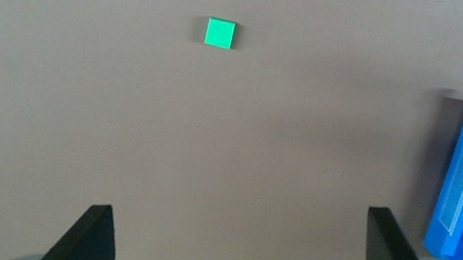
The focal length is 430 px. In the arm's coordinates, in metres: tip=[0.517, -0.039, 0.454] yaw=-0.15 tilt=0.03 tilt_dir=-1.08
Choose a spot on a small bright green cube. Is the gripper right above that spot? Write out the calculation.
Small bright green cube: at (219, 30)
Going straight down, the gripper lands at: (255, 79)
Gap right in the image ≈ -0.047 m
Gap up in the image ≈ 0.071 m
Image right, in the arm's axes = (cos(yaw), sin(yaw)) = (cos(-0.15), sin(-0.15)) = (0.989, -0.149)
Image up, in the arm's axes = (-sin(yaw), cos(yaw)) = (0.149, 0.989)
Move = gap right · image right + gap up · image up = -0.047 · (0.989, -0.149) + 0.071 · (0.149, 0.989) = (-0.036, 0.077) m
New position = tip + move = (0.517, -0.039) + (-0.036, 0.077) = (0.481, 0.038) m
Distance to move = √((-0.036)² + 0.077²) = 0.085 m
Lined up (within 0.02 m)? 0.085 ≥ 0.02, so no
